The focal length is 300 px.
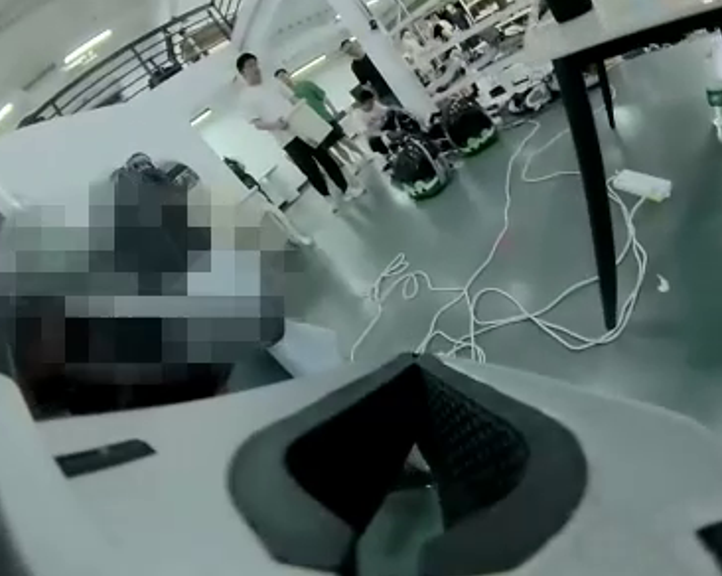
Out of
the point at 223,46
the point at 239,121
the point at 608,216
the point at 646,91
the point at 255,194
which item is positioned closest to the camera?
the point at 608,216

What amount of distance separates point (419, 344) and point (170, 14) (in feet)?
26.868

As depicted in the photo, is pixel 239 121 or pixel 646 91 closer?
pixel 646 91

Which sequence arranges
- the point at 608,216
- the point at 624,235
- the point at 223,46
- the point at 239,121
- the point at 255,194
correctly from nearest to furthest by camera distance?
the point at 608,216 → the point at 624,235 → the point at 255,194 → the point at 223,46 → the point at 239,121

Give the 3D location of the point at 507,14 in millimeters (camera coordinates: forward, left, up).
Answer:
(1573, -1168, 2218)

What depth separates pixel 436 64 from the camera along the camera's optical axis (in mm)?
2634

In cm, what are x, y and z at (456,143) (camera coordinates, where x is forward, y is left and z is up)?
(191.6, -69.2, 105.2)

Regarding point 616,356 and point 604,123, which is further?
point 604,123

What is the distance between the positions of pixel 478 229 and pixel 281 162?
520.5 centimetres

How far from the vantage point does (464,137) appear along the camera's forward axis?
1.850 metres

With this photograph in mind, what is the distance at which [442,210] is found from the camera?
175.7 centimetres

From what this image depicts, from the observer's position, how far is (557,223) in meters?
1.036

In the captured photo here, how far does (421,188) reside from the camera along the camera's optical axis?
1.922m

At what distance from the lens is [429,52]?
226.8 centimetres

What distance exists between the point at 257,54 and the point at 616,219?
5189mm

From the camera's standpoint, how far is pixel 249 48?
3.675 m

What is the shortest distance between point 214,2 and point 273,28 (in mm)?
1576

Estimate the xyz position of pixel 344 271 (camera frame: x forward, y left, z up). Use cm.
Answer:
(213.2, 12.0, 11.6)

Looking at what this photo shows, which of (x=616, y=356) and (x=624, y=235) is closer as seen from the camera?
(x=616, y=356)

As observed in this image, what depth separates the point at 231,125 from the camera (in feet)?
16.331

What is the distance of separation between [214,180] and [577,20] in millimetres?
3169

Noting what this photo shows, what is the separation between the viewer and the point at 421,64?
242.3 centimetres

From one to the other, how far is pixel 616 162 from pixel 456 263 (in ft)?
2.934
